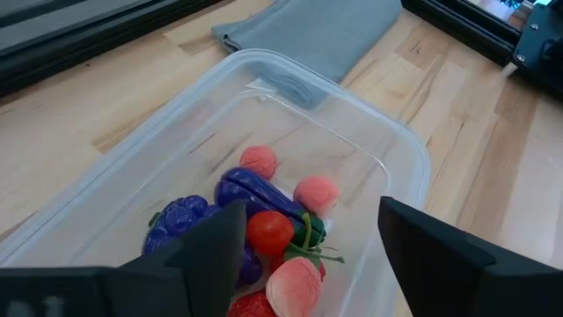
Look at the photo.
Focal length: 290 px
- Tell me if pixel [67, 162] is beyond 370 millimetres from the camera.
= no
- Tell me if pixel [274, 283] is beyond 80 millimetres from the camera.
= yes
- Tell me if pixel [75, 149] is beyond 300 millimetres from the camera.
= no
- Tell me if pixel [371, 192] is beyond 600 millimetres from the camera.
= no
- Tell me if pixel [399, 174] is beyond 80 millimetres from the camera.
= yes
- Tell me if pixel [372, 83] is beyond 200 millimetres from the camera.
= yes
